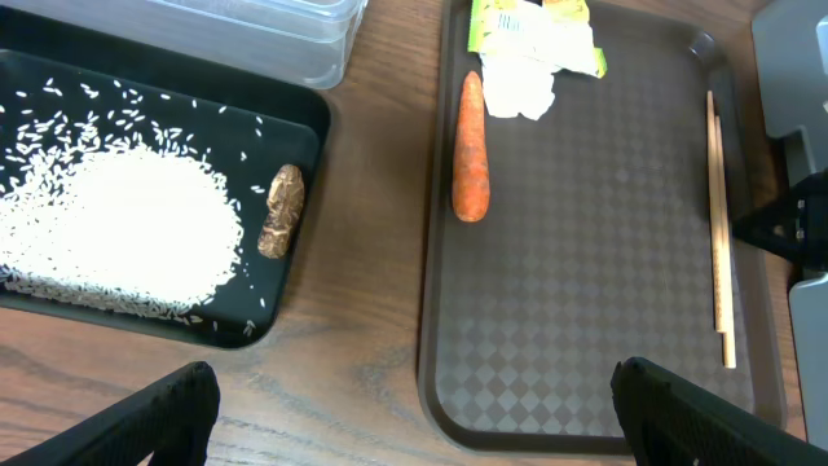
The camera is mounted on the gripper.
**Determine the axial distance between the fingertips and the orange carrot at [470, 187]. Roughly is fine.**
23cm.

**How much more forward travel do the fingers need to be level with the chopstick at [719, 232]? Roughly is fine.**
27cm.

**how far ahead along the gripper direction is the black tray at [567, 290]
Roughly is fine.**
21cm.

**Which way, and how far, should the hand shift sideways to be centered on the orange carrot? Roughly is fine.**
4cm to the right.

